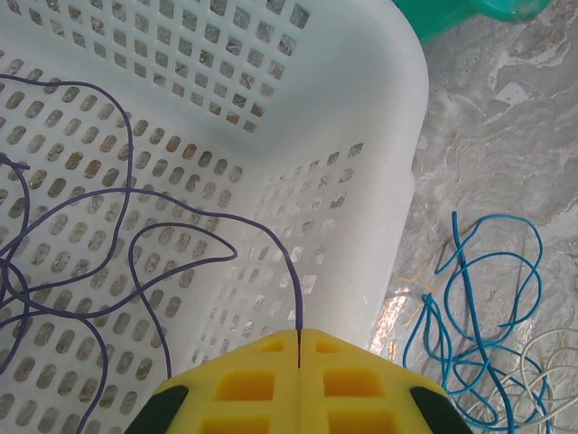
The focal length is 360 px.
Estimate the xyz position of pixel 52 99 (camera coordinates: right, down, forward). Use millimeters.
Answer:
(-124, -61, 181)

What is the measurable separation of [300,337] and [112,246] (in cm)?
12.9

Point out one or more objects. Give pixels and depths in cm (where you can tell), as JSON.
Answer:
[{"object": "white perforated plastic basket", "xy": [379, 108], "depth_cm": 12.0}, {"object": "thin purple cable", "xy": [297, 299]}]

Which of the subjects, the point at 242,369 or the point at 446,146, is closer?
the point at 242,369

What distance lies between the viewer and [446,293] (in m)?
0.235

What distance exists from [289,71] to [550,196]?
0.249 meters

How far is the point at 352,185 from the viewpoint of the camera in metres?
0.115

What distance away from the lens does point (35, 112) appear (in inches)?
6.96

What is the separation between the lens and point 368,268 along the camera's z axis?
4.16 inches

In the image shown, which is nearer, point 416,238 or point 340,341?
point 340,341

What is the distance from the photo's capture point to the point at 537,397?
9.47 inches

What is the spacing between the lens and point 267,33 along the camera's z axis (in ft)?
0.454

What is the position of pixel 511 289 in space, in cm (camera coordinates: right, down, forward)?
(15.7, 5.2, 25.2)

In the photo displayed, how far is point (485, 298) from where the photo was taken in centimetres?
24.4

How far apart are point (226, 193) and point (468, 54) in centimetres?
23.1

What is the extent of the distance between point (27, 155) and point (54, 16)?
6.7 centimetres

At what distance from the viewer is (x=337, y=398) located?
60 mm

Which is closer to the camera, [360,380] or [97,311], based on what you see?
[360,380]
